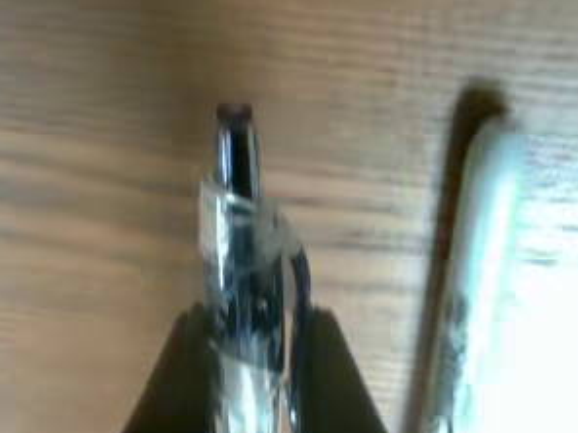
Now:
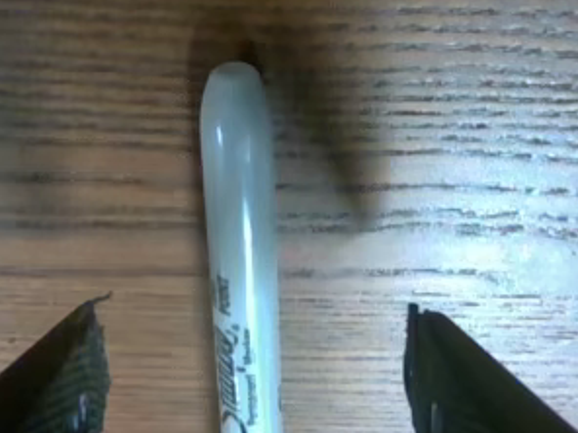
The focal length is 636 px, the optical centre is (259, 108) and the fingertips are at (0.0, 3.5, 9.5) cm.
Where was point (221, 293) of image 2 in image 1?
[459, 308]
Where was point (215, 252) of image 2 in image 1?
[465, 269]
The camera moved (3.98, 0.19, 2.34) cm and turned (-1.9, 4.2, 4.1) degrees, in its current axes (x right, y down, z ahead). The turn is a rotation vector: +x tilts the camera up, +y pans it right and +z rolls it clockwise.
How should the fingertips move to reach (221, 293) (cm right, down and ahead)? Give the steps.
In image 1: (459, 308)
Lens distortion: small
Without the rotation = (459, 308) rotated by (1.9, -4.2, -4.1) degrees = (420, 269)
Shift in x = 420 - 221 = 199 px
Pixels from centre = 420 - 259 = 161 px
Depth = (focal length * move right - pixels from centre * move ahead) / shift = (636 * 3.98 - 161 * 2.34) / 199 = (2531.28 - 376.74) / 199 = 2154.54 / 199 = 10.8 cm
Right of the camera = (x - centre x) * depth / focal length = (221 - 259) * 10.8 / 636 = -0.6 cm
Down from the camera = (y - centre y) * depth / focal length = (293 - 108) * 10.8 / 636 = 3.1 cm
Offset = (right, down, depth) - fingertips = (-0.6, 3.1, 10.8) - (0.0, 3.5, 9.5) = (-0.6, -0.4, 1.3) cm
Is that point where the fingertips would close? maybe
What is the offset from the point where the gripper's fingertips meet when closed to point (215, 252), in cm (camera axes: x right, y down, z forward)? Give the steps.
In image 1: (465, 269)
Lens distortion: small
Without the rotation = (465, 269) rotated by (1.9, -4.2, -4.1) degrees = (423, 231)
Shift in x = 423 - 215 = 208 px
Pixels from centre = 423 - 259 = 164 px
Depth = (focal length * move right - pixels from centre * move ahead) / shift = (636 * 3.98 - 164 * 2.34) / 208 = (2531.28 - 383.76) / 208 = 2147.52 / 208 = 10.3 cm
Right of the camera = (x - centre x) * depth / focal length = (215 - 259) * 10.3 / 636 = -0.7 cm
Down from the camera = (y - centre y) * depth / focal length = (252 - 108) * 10.3 / 636 = 2.3 cm
Offset = (right, down, depth) - fingertips = (-0.7, 2.3, 10.3) - (0.0, 3.5, 9.5) = (-0.7, -1.2, 0.8) cm
Is that point where the fingertips would close? maybe
